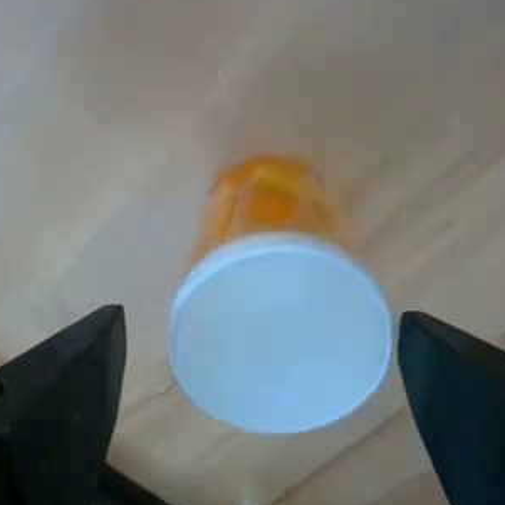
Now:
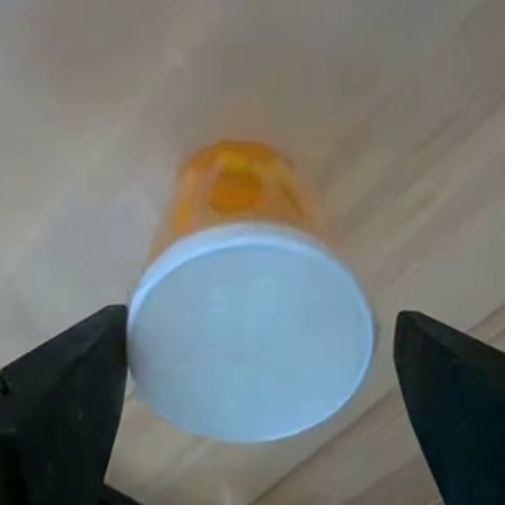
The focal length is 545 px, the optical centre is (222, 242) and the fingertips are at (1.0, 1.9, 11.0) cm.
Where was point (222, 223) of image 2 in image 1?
[257, 233]
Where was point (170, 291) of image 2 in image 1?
[207, 294]
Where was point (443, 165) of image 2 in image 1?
[465, 192]
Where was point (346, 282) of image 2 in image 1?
[369, 290]
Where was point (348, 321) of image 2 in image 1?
[368, 327]
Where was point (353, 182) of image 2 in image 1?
[379, 202]
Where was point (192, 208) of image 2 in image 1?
[230, 218]
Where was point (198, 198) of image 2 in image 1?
[236, 209]
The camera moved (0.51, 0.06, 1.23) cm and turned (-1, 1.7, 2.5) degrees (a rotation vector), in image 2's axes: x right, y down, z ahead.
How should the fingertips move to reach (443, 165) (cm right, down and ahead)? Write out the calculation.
Same point in image 1: (465, 192)
Lens distortion: small
With the camera's turn undone = (465, 192) rotated by (1, -1.7, -2.5) degrees = (444, 173)
Parallax in y = 173 - 165 = 8 px, too small to triangulate
Depth by eye: about 14.8 cm
Right of the camera = (x - centre x) * depth / focal length = (443 - 222) * 14.8 / 545 = 6.0 cm
Down from the camera = (y - centre y) * depth / focal length = (165 - 242) * 14.8 / 545 = -2.1 cm
From the fingertips = (right, down, depth) - fingertips = (6.0, -2.1, 14.8) - (1.0, 1.9, 11.0) = (5.0, -4.0, 3.8) cm
If I closed now, would that point be between the fingertips? no
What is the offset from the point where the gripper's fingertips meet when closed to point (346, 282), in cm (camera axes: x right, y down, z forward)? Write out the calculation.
Same point in image 1: (369, 290)
Lens distortion: small, but the parallax is too slight for a reliable depth
Depth by eye: about 9.2 cm
Right of the camera = (x - centre x) * depth / focal length = (346 - 222) * 9.2 / 545 = 2.1 cm
Down from the camera = (y - centre y) * depth / focal length = (282 - 242) * 9.2 / 545 = 0.7 cm
From the fingertips = (right, down, depth) - fingertips = (2.1, 0.7, 9.2) - (1.0, 1.9, 11.0) = (1.1, -1.2, -1.8) cm
If I closed now, would that point be between the fingertips? maybe
